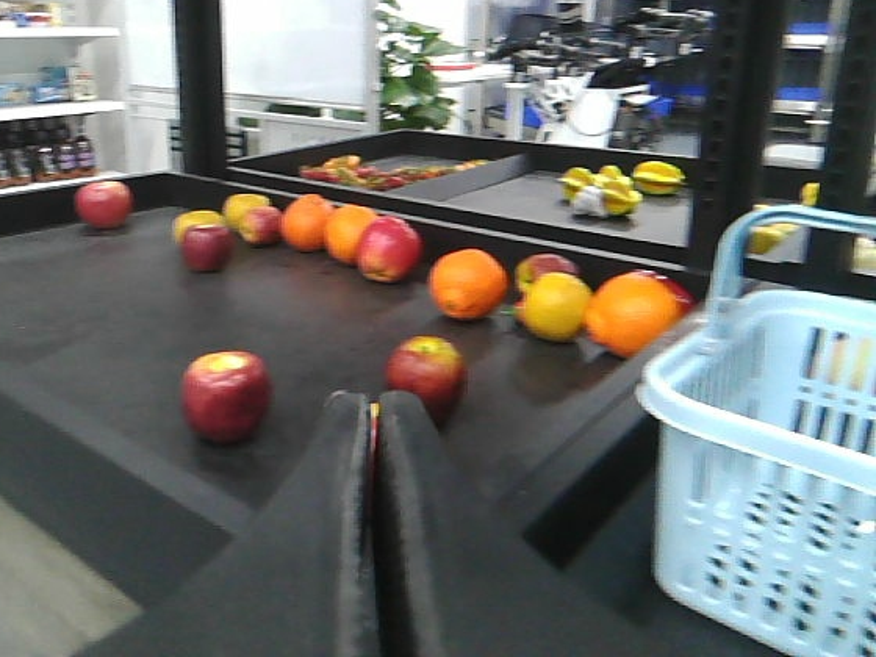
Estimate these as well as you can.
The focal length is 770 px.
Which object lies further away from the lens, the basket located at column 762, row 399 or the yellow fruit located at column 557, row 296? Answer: yellow fruit
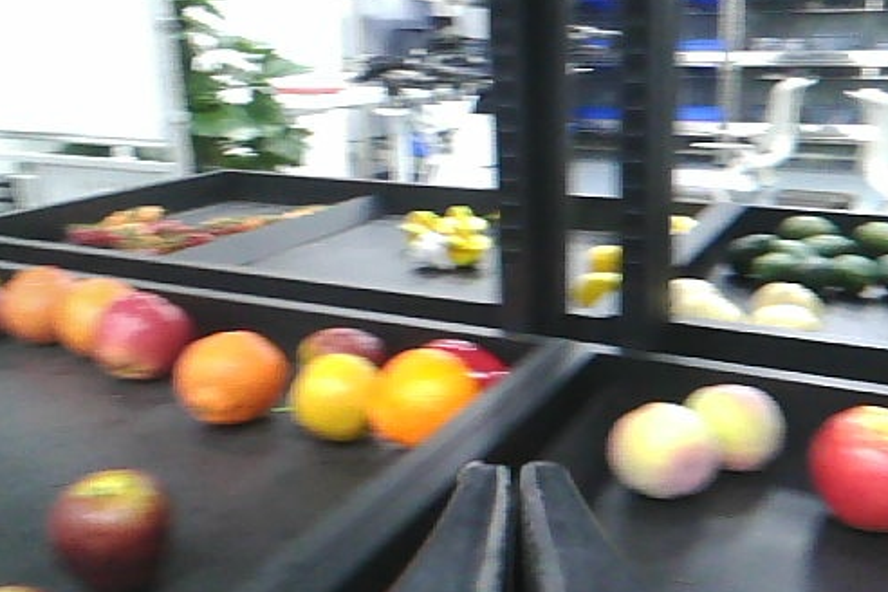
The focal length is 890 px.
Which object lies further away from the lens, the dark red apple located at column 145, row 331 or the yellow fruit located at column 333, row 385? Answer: dark red apple
